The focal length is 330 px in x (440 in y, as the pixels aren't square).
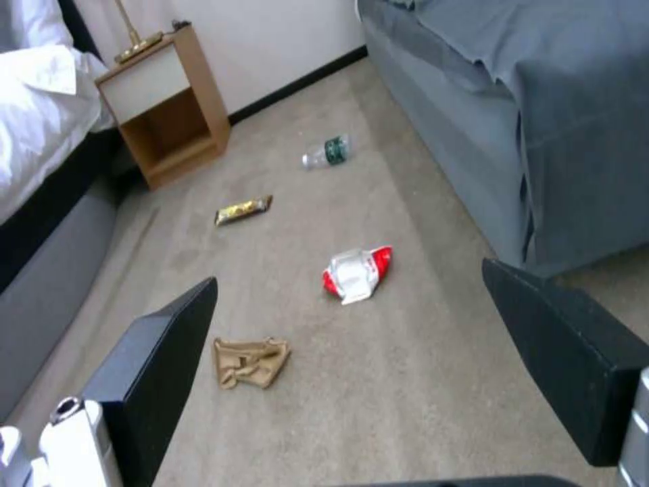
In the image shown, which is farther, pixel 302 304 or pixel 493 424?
pixel 302 304

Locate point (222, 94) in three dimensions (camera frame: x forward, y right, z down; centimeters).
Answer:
(181.2, -55.5, -59.4)

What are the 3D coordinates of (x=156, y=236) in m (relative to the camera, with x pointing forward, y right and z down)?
(1.285, -0.650, -0.010)

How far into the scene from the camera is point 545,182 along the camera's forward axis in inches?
15.92

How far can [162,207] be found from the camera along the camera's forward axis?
145.4 cm

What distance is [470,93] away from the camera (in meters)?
0.502

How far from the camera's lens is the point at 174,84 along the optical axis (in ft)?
4.784

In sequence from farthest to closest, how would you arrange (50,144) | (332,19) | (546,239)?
(332,19) → (50,144) → (546,239)

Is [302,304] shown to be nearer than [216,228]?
Yes

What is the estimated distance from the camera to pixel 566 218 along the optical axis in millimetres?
422

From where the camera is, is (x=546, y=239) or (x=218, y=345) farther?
(x=218, y=345)

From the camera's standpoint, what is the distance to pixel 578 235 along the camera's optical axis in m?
0.434

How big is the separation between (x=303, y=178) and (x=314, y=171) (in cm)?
4.3

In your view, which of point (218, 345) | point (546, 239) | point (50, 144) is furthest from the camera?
point (50, 144)

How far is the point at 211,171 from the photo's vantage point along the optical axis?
152.3 centimetres

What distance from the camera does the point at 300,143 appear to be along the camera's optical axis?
53.67 inches

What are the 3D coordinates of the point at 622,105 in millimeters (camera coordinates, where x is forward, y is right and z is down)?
(370, 332, -112)

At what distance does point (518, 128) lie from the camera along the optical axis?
0.398 metres

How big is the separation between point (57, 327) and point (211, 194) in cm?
60.3

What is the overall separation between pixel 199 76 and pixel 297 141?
585 mm

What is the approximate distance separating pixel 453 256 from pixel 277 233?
0.502 metres

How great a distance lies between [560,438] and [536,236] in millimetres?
195

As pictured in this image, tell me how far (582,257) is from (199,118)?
1.767 metres
